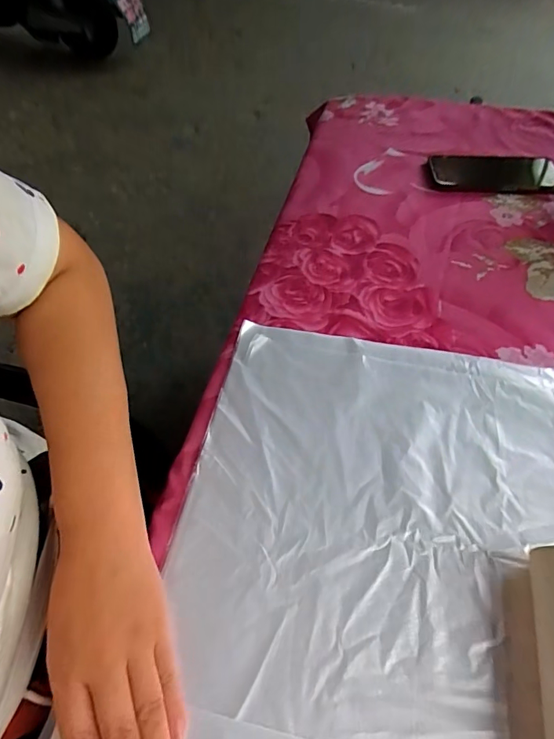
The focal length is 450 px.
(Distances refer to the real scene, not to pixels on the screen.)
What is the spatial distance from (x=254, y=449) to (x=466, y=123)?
57.0 cm

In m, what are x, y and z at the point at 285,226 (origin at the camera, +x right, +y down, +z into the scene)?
(0.011, -0.172, 0.534)

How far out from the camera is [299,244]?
0.506 metres

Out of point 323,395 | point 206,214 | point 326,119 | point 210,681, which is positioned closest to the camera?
point 210,681

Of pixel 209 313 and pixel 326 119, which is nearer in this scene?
pixel 326 119

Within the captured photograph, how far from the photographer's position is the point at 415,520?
0.323 meters

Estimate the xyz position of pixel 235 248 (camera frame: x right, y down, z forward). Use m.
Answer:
(-0.129, -0.375, 1.371)

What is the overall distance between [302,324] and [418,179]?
1.012ft

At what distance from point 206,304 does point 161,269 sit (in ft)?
0.901

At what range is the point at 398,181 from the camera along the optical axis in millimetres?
580

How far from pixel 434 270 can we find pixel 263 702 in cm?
40.5

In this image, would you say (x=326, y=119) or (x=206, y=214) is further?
(x=206, y=214)

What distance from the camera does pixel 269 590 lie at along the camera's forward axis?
0.296m

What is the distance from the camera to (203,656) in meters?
0.275

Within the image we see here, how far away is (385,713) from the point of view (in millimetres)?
260

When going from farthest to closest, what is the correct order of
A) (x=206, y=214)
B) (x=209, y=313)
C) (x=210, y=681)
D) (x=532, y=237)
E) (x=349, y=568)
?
(x=206, y=214) → (x=209, y=313) → (x=532, y=237) → (x=349, y=568) → (x=210, y=681)

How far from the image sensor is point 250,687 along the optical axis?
26.5cm

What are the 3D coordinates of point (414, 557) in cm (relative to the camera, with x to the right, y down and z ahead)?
(9.4, 12.9, 30.9)

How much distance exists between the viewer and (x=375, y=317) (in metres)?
0.440

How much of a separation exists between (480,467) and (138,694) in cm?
27.3

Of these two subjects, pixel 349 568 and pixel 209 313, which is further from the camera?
pixel 209 313

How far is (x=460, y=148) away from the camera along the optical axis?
59.5cm

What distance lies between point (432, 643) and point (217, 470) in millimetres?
182
